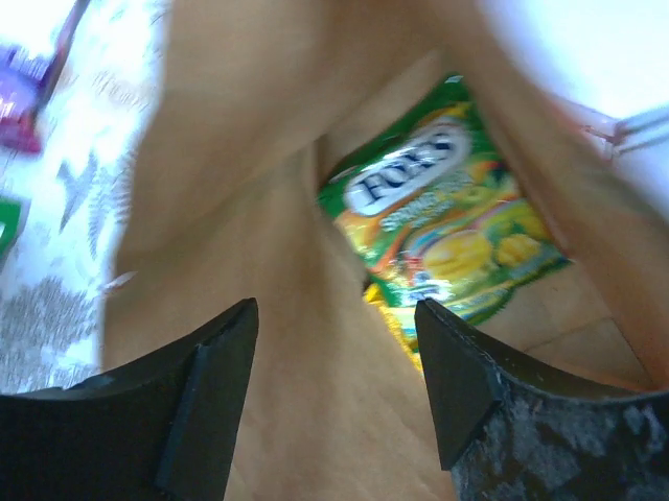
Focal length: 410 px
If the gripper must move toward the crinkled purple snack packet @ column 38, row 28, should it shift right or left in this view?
Left
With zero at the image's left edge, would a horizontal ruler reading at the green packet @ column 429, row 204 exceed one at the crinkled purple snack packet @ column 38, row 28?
Yes
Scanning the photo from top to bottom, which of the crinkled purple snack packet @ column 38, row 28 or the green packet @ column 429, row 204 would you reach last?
The green packet
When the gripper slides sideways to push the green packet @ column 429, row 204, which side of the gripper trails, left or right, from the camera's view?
Left
